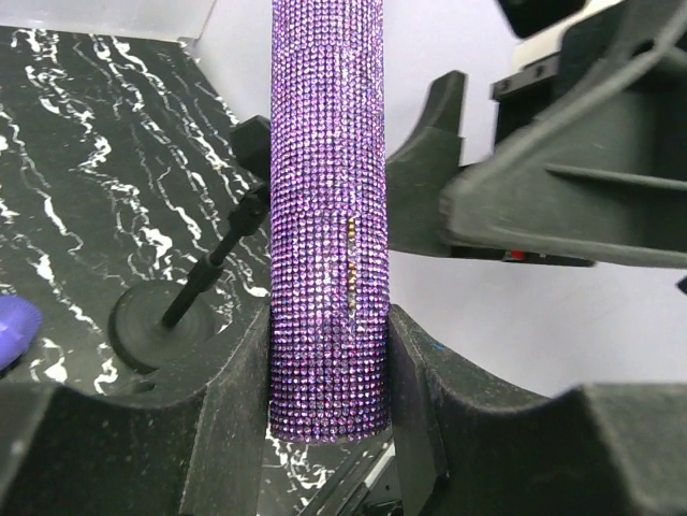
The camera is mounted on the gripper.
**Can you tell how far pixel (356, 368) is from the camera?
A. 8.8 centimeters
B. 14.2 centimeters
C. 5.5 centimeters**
A

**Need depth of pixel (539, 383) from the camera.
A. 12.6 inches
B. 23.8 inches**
B

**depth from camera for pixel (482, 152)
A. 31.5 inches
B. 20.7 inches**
B

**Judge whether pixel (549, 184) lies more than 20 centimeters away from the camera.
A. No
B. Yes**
A

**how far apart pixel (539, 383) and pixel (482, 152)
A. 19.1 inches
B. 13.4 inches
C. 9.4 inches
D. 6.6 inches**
B

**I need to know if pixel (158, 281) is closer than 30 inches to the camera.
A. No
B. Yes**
B

